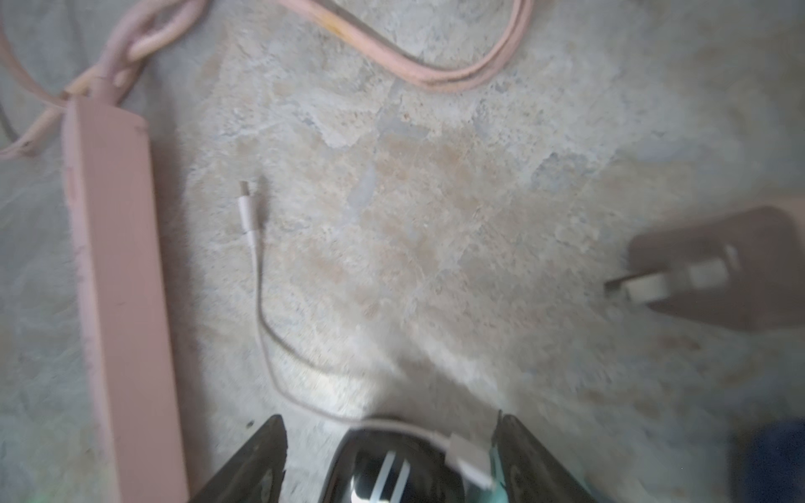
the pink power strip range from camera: 0.142 metres
